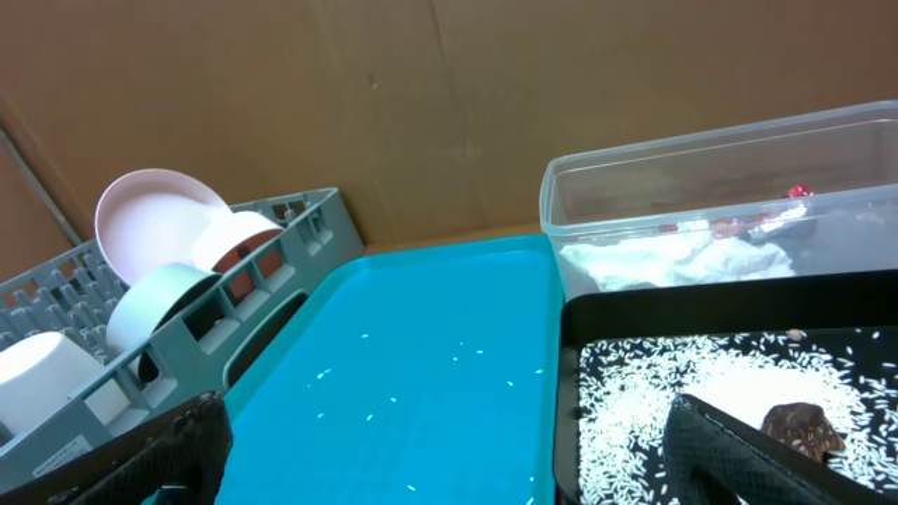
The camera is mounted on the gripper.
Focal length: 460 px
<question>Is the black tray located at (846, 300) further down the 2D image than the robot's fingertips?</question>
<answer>no</answer>
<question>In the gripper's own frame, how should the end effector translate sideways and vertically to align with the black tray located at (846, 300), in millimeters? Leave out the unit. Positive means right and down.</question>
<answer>277, 90</answer>
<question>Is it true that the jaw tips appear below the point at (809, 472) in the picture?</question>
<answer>no</answer>
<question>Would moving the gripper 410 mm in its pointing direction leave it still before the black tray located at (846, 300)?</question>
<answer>no</answer>
